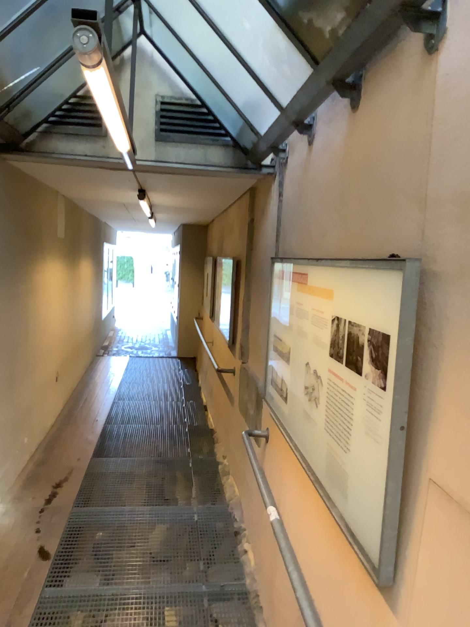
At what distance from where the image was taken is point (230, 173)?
3795mm

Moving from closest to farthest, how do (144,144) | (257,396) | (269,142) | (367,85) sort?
(367,85)
(269,142)
(144,144)
(257,396)

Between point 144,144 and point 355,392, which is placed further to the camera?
point 144,144

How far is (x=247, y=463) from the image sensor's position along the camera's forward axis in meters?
4.07

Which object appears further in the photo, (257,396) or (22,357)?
(22,357)

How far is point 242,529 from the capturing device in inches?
151

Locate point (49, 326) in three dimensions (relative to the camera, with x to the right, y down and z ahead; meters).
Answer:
(-1.78, 0.13, 4.94)

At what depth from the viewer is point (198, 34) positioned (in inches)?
108

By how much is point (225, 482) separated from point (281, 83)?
3.36 meters

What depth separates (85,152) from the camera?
12.0 feet

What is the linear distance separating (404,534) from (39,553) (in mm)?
2742

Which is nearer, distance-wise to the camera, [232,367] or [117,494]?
[117,494]

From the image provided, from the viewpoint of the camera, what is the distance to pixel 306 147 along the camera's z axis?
102 inches

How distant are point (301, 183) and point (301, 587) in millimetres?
1859

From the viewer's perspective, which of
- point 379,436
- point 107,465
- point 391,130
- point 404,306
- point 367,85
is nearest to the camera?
point 404,306

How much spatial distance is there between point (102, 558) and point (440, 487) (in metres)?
2.75

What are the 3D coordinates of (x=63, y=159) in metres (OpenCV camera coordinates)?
(-1.24, -1.09, 3.71)

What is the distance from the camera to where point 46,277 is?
4.85 metres

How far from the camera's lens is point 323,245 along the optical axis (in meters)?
2.30

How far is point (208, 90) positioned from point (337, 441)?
2.36 m

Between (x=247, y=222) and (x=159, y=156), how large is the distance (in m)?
1.35

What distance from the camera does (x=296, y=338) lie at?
248 centimetres

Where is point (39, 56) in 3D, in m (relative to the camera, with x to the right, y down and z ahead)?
(-1.02, -1.32, 2.68)
